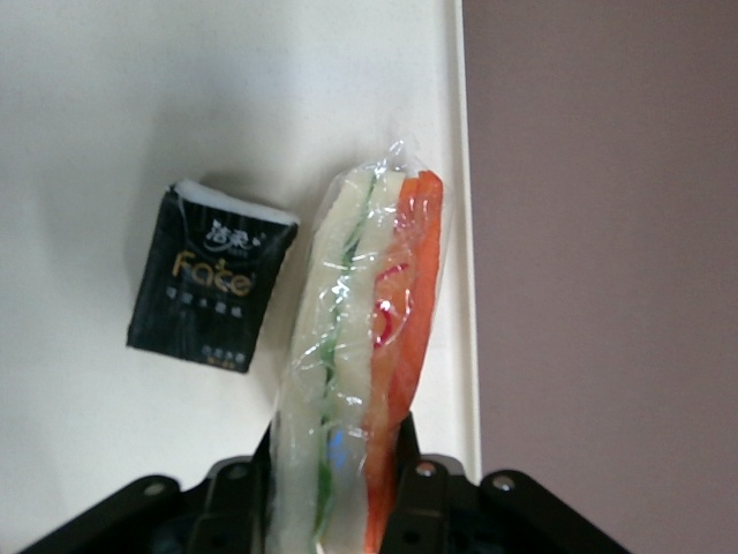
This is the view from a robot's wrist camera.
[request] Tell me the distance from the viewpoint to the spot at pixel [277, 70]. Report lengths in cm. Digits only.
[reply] 20.0
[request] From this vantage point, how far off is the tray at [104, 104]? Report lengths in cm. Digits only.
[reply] 18.9
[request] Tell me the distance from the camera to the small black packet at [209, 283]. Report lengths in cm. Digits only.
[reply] 18.4
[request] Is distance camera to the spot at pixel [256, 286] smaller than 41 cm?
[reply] yes
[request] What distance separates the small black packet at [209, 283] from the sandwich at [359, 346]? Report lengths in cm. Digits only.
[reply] 7.8
